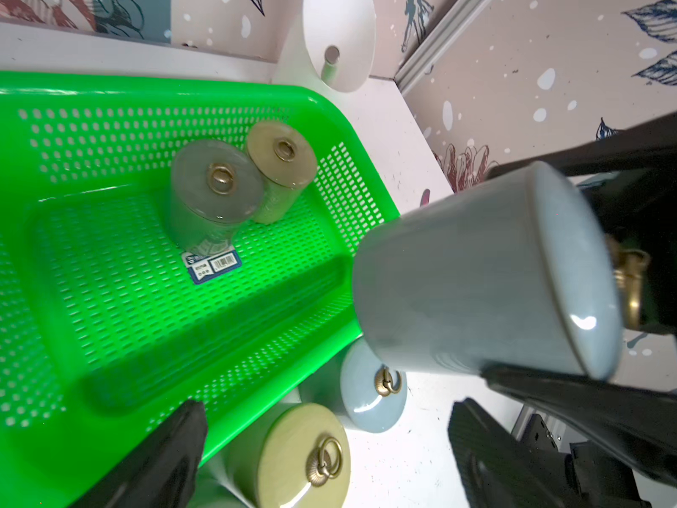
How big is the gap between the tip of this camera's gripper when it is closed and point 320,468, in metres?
0.143

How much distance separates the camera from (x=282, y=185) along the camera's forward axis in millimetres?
284

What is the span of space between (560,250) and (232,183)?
9.21 inches

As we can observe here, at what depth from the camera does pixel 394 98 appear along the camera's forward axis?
2.253 ft

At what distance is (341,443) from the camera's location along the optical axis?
0.744ft

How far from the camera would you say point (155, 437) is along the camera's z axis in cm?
7.3

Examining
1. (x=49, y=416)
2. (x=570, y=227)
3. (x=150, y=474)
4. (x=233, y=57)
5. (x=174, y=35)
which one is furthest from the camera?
(x=233, y=57)

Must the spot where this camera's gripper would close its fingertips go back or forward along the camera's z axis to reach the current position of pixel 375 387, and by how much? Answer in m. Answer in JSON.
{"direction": "forward", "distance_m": 0.163}

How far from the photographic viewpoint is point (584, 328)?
8.5cm

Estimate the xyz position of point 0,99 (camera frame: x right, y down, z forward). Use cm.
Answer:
(-21.6, -9.2, 17.2)

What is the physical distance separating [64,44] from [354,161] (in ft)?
1.119

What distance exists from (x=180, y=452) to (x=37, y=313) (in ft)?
0.750

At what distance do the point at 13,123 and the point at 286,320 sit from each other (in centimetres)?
26.7

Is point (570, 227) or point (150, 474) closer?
point (150, 474)

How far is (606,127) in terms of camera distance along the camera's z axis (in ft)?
1.779

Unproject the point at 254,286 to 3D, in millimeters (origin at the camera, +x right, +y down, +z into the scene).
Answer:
(-97, 35, 325)

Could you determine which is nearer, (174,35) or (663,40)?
(174,35)

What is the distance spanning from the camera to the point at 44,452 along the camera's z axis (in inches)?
5.98

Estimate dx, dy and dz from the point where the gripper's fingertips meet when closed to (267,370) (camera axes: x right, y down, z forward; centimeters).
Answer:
(-5.4, 3.8, 13.2)

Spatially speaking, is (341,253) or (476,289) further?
(341,253)

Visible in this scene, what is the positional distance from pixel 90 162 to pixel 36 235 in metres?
0.071

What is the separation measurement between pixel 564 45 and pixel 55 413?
858 mm

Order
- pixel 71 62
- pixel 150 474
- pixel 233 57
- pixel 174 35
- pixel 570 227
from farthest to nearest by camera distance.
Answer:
pixel 233 57, pixel 174 35, pixel 71 62, pixel 570 227, pixel 150 474

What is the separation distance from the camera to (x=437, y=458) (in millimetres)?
391

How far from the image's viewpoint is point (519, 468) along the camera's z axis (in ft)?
0.221

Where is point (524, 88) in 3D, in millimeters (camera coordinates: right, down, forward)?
(393, -328, 609)

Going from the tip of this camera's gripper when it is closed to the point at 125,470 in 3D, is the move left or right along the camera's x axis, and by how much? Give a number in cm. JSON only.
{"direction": "left", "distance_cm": 4.5}
